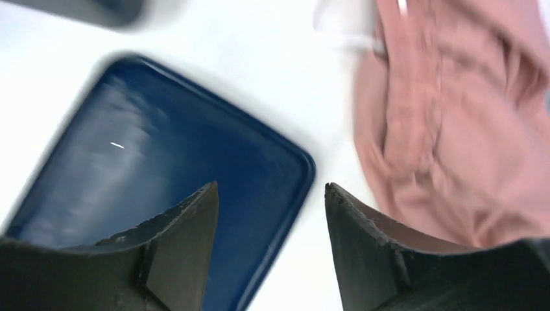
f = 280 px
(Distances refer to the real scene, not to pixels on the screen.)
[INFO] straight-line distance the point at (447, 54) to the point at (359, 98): 7 cm
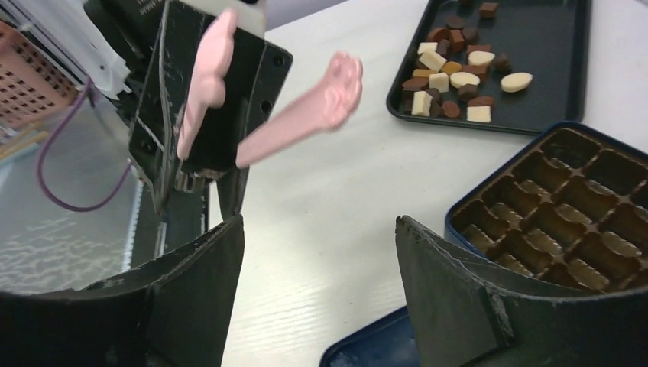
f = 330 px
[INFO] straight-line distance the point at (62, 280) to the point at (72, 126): 41 cm
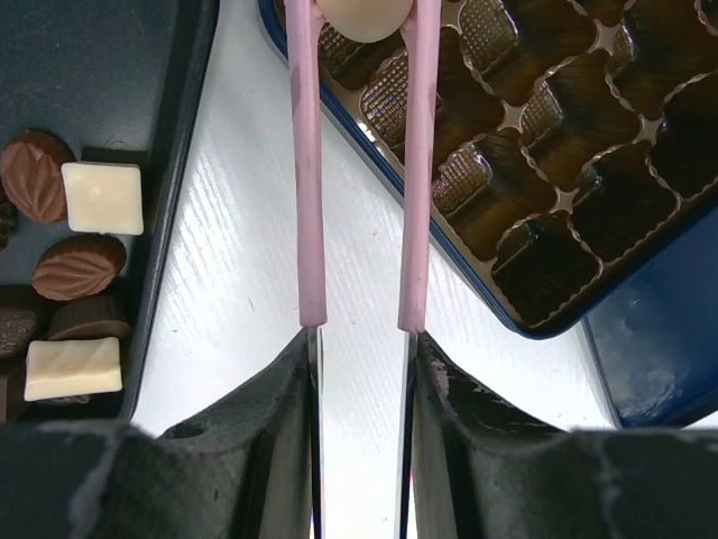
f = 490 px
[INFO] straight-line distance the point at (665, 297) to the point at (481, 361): 12 cm
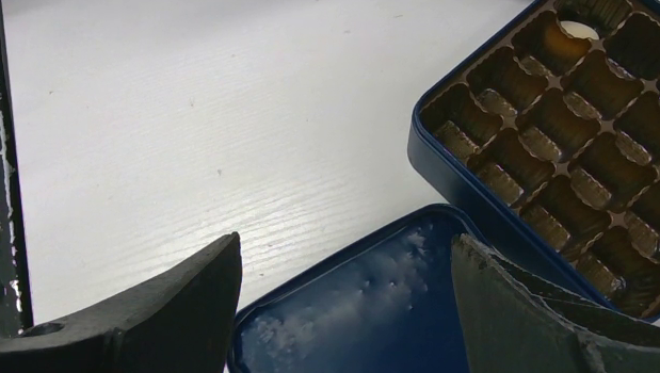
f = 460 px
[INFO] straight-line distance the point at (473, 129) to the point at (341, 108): 10 cm
